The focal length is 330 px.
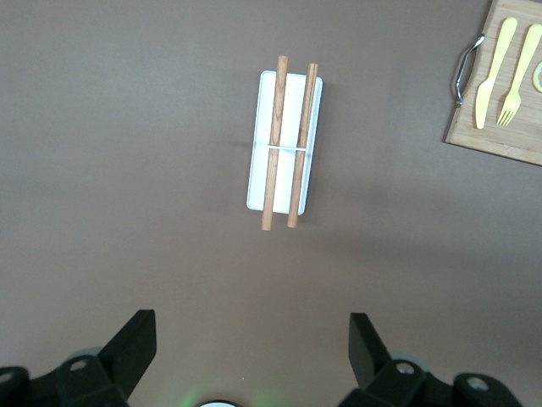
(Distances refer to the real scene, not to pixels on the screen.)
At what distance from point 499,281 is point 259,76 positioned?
0.595 metres

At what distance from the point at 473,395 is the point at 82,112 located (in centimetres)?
66.0

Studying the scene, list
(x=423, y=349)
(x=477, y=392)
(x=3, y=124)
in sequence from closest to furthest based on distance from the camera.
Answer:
1. (x=477, y=392)
2. (x=3, y=124)
3. (x=423, y=349)

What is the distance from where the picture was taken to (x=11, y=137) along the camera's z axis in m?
0.584

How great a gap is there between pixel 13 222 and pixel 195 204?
35.0cm

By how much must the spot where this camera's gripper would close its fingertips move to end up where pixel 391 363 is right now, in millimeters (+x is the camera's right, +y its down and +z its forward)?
(50, -9, -54)

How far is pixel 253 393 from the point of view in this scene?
0.690m

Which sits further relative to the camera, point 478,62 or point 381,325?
point 381,325

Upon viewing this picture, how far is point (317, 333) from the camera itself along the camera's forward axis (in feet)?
2.164

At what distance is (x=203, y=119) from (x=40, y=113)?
0.951 ft

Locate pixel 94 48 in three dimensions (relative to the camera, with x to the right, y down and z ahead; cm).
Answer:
(-30.4, -26.9, 55.2)

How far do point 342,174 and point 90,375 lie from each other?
1.761ft

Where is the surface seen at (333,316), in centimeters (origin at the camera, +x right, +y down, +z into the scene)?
(11.8, 21.8, 65.2)

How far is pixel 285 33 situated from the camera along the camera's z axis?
0.546 m

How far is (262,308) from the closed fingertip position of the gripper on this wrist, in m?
0.504

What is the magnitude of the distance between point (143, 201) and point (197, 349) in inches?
12.63

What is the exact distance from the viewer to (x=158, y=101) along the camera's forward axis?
1.869 ft

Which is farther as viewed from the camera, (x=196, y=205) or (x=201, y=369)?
(x=201, y=369)

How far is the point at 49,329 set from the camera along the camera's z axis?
0.662 m

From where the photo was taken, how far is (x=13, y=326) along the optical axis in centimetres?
66.1

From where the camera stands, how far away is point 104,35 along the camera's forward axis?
54.8 cm

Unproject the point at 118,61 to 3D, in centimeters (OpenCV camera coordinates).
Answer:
(-26.4, -24.9, 55.6)

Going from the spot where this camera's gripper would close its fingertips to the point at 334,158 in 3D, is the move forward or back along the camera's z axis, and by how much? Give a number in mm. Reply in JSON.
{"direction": "forward", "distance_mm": 424}

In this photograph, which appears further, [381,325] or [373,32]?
[381,325]

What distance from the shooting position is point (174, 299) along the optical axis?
647mm

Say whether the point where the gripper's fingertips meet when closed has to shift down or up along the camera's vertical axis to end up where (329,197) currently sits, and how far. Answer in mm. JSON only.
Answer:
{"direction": "up", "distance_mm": 80}

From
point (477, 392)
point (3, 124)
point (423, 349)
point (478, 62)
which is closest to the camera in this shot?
point (477, 392)
